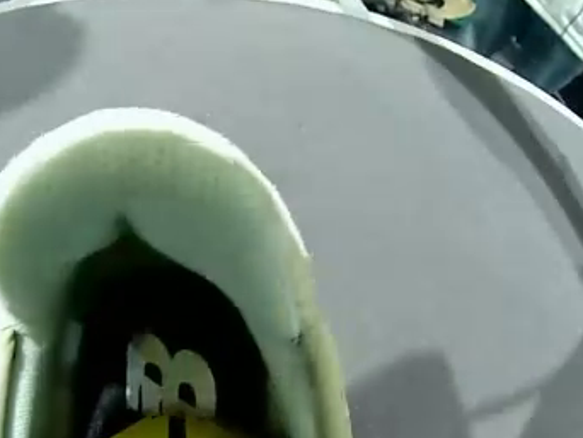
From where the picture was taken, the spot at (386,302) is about 6.9 in away.
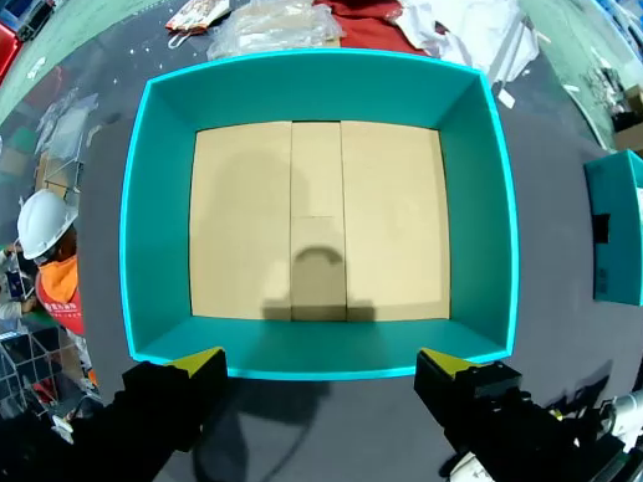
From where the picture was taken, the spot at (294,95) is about 10.8 in away.
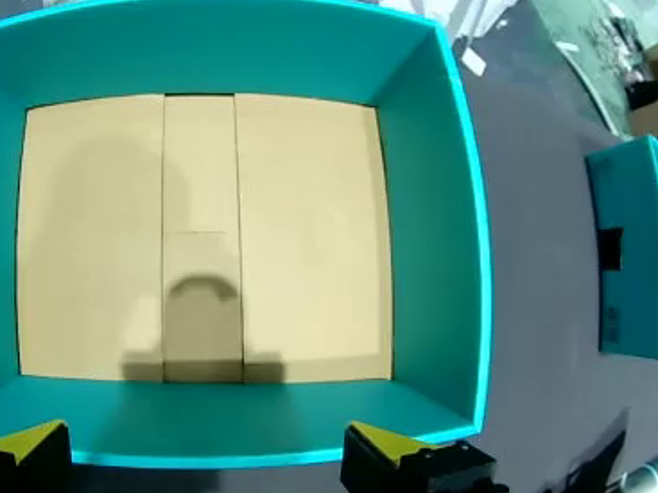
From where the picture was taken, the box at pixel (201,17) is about 8.8 in away.
